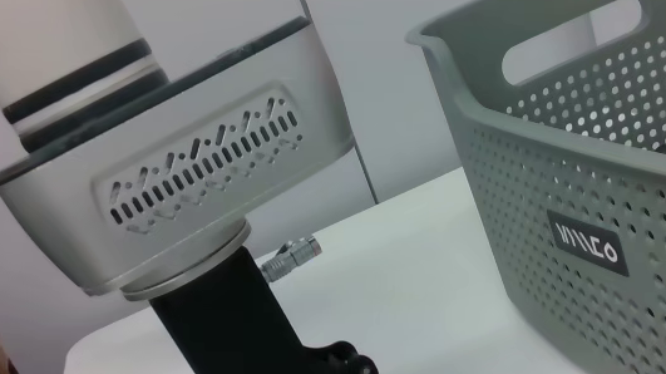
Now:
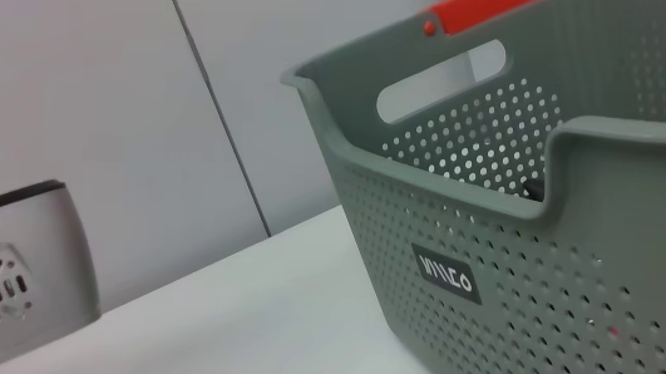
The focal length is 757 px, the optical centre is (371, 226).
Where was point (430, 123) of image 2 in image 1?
[558, 85]
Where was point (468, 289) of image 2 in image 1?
[613, 259]
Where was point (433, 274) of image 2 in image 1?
[570, 243]
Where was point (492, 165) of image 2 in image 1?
[622, 129]
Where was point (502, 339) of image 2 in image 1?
[650, 314]
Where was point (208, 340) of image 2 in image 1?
[322, 305]
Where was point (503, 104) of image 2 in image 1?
[637, 64]
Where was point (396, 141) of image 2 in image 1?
[521, 104]
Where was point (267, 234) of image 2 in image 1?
[375, 201]
